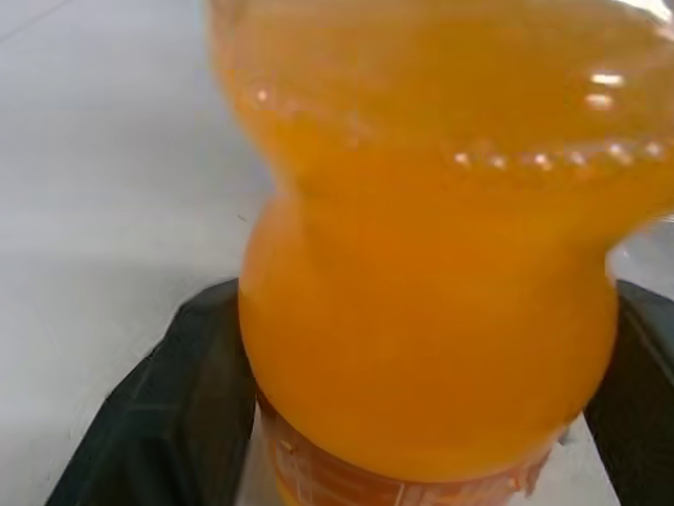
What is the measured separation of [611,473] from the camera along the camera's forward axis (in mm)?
71

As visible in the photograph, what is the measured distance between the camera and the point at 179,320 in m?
0.071

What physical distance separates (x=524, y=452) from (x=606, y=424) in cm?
1.5

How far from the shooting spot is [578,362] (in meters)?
0.066

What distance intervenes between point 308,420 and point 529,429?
1.16 inches

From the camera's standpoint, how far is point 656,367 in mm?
63

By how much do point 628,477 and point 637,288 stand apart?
0.027 m

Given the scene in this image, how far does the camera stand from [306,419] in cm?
6.9

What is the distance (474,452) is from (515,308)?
0.064 feet

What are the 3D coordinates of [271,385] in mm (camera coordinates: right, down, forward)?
(-9, 19, 71)

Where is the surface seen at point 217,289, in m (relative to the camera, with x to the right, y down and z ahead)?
(-0.018, 0.005, 0.077)

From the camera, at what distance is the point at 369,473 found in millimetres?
68

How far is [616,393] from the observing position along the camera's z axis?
0.070 metres

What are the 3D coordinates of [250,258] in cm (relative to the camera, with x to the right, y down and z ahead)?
(-1.3, 0.1, 7.6)

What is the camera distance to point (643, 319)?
67mm

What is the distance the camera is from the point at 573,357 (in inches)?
2.60
